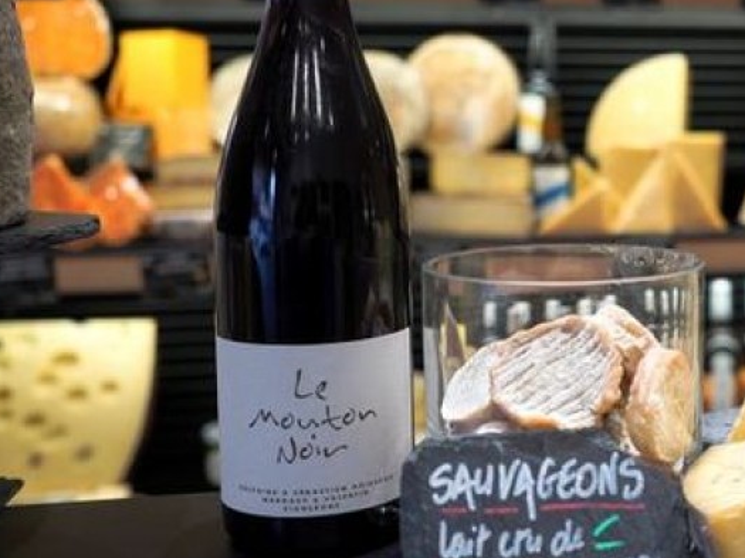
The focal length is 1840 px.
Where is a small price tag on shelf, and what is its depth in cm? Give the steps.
Pixel: (542, 531)
Endpoints: (400, 517), (687, 545)
Size in pixels = sqrt((687 - 400)^2 + (545 - 517)^2) = 288 px
Physical size ≈ 10.8 cm
Distance from the camera = focal length * physical size / size in pixels = 1840 * 10.8 / 288 = 69.0 cm
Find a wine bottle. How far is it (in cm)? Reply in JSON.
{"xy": [311, 254], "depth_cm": 77.8}
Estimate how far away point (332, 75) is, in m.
0.81
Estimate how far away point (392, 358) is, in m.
0.77
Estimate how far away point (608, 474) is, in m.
0.69
